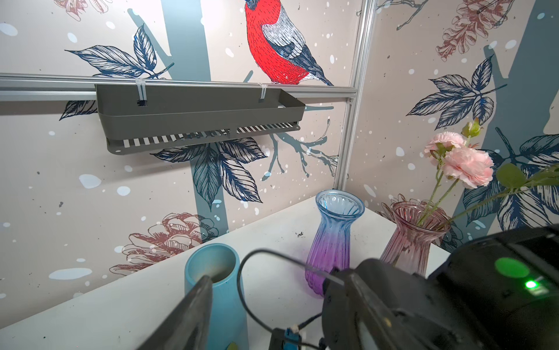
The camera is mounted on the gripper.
If the pink flower at x=468, y=163 and the teal cylinder vase traded places in a tray, with the teal cylinder vase moving to where the pink flower at x=468, y=163 is, which way in the image would the teal cylinder vase move, left or right?
Options: right | left
right
Is the pink flower at x=468, y=163 neither left of the centre nor in the exact middle of the photo?
Options: yes | no
yes
In an image editor, if I drag the gripper horizontally until it overlaps the teal cylinder vase, which direction, right or left, do I drag?
Options: left | right
left
